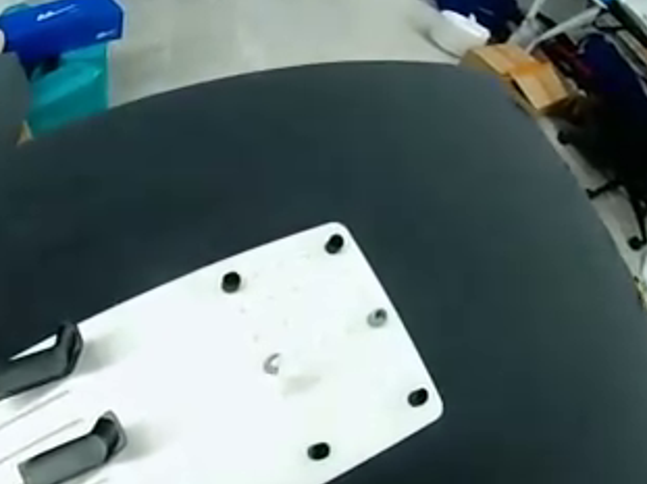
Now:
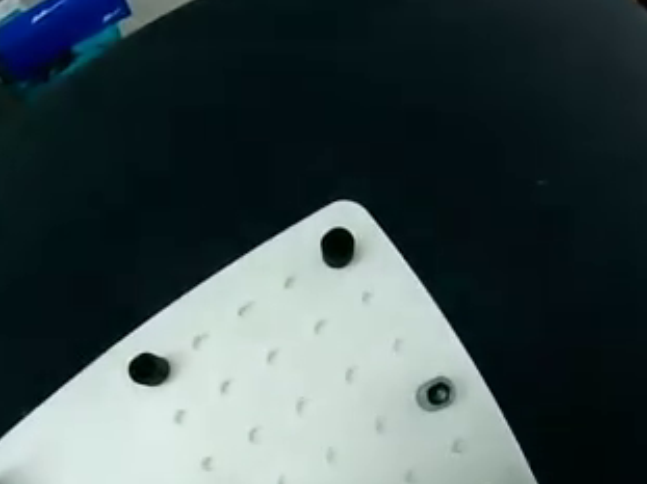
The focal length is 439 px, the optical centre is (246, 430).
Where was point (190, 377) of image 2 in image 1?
[251, 291]
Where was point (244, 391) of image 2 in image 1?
[281, 303]
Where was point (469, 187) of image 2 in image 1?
[397, 229]
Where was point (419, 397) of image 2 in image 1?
[368, 320]
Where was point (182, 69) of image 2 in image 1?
[246, 122]
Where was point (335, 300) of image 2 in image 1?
[330, 269]
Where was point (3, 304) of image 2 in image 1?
[107, 230]
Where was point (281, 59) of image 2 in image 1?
[307, 135]
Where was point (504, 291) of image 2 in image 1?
[410, 281]
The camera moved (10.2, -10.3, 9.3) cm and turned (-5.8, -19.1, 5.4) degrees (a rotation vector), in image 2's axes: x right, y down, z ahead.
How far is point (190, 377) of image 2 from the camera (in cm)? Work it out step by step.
Match in image 1: (251, 291)
Lens distortion: small
With the camera's turn undone = (251, 291) rotated by (5.8, 19.1, -5.4) degrees = (390, 223)
Parallax in x = 390 - 190 = 200 px
Pixels from centre = 390 - 246 = 144 px
Depth = (focal length * move right - pixels from centre * move ahead) / parallax = (439 * 10.2 - 144 * 9.3) / 200 = (4477.8 - 1339.2) / 200 = 3138.6 / 200 = 15.7 cm
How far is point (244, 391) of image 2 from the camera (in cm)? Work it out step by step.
Match in image 1: (281, 303)
Lens distortion: small
With the camera's turn undone = (281, 303) rotated by (5.8, 19.1, -5.4) degrees = (426, 229)
Parallax in x = 426 - 244 = 182 px
Pixels from centre = 426 - 246 = 180 px
Depth = (focal length * move right - pixels from centre * move ahead) / parallax = (439 * 10.2 - 180 * 9.3) / 182 = (4477.8 - 1674) / 182 = 2803.8 / 182 = 15.4 cm
